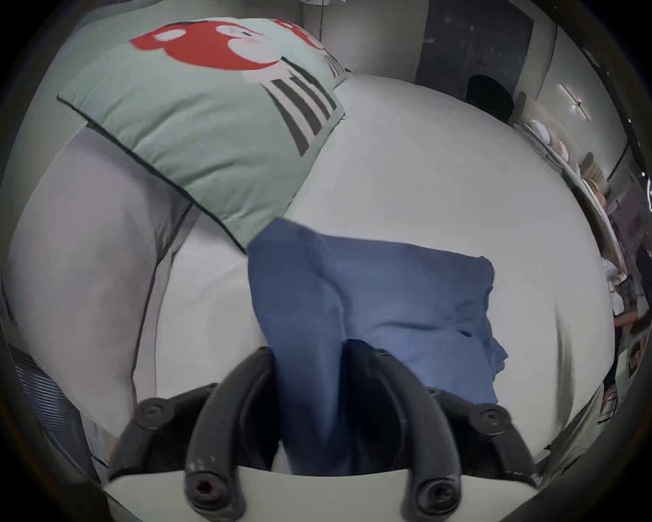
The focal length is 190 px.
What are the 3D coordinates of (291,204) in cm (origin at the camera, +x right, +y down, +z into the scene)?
(-4.6, -7.2, 24.1)

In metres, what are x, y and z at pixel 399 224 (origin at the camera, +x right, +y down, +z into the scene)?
(0.092, -0.045, 0.228)

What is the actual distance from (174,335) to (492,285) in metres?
0.389

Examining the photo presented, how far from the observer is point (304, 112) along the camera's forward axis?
206 millimetres

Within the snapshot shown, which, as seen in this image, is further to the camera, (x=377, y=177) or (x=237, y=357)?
(x=377, y=177)

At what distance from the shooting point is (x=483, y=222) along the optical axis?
23.6cm

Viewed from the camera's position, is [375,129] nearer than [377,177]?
No

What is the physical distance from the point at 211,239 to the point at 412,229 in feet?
0.821

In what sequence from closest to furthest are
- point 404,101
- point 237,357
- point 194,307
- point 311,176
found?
point 237,357 < point 194,307 < point 311,176 < point 404,101

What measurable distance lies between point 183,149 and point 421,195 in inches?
11.81

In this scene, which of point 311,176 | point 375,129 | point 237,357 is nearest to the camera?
point 237,357

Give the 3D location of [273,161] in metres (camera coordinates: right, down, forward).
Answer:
(-0.057, -0.106, 0.184)

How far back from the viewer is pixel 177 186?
141mm

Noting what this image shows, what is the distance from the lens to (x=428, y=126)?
1.242ft

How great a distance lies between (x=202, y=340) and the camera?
0.159 metres

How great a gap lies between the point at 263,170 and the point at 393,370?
0.201 m

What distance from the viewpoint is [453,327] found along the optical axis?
0.162 m

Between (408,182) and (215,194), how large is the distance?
0.262 m

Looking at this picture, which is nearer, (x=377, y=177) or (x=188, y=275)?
(x=188, y=275)

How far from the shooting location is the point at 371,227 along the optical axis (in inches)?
8.84

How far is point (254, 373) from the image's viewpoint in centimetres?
8.1

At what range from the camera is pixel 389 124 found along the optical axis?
36.1 cm

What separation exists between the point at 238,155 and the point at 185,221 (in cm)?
13.6
